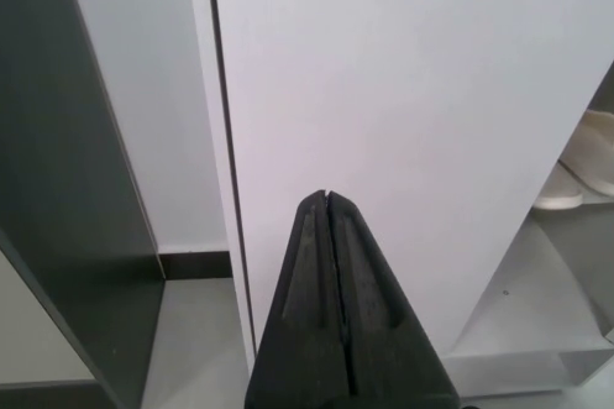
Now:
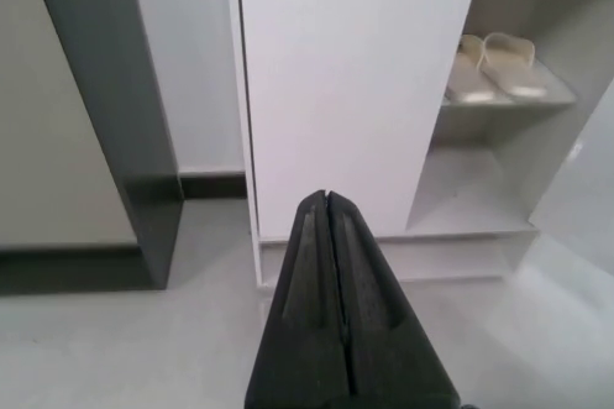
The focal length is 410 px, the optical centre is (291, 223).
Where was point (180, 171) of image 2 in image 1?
[160, 250]
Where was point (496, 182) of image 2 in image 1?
[554, 274]
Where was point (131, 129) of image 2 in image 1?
[82, 239]
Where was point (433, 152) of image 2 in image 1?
hidden
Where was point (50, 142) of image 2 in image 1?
out of view
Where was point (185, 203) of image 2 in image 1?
[167, 284]
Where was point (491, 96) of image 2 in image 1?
[579, 201]
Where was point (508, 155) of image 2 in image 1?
[569, 239]
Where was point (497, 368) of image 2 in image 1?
out of view
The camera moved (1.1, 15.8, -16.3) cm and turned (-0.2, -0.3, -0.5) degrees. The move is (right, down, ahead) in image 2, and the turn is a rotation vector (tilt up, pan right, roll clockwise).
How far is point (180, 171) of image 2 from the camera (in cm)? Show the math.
Match in image 1: (160, 250)
Lens distortion: small
Without the rotation = (160, 250) rotated by (0.2, 0.3, 0.5) degrees = (162, 247)
Disparity in y = 247 - 171 = 76 px
Pixels from centre = 247 - 223 = 24 px
Depth = (focal length * move down - pixels from centre * move ahead) / disparity = (410 * 15.8 - 24 * (-16.3)) / 76 = (6478 - (-391.2)) / 76 = 6869.2 / 76 = 90.4 cm
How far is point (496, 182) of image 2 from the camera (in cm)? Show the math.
Match in image 1: (554, 274)
Lens distortion: small
Without the rotation = (554, 274) rotated by (0.2, 0.3, 0.5) degrees = (556, 275)
Disparity in y = 275 - 182 = 93 px
Pixels from centre = 275 - 223 = 52 px
Depth = (focal length * move down - pixels from centre * move ahead) / disparity = (410 * 15.8 - 52 * (-16.3)) / 93 = (6478 - (-847.6)) / 93 = 7325.6 / 93 = 78.8 cm
